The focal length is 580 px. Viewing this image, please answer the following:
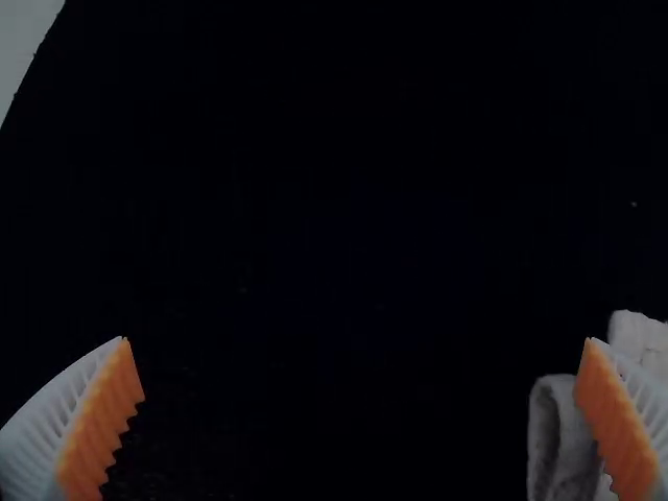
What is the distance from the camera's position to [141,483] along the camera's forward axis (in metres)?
0.17

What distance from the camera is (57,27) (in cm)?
28.7

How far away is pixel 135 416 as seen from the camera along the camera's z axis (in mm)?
185

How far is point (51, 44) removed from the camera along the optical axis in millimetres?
279

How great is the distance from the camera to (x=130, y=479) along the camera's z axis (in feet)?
0.57

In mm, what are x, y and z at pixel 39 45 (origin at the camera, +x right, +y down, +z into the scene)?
(-219, -145, 299)

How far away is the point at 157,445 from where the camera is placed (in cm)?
18.1

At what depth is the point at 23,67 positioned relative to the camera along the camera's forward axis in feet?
0.96

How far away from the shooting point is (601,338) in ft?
0.67

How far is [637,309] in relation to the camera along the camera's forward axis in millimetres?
210
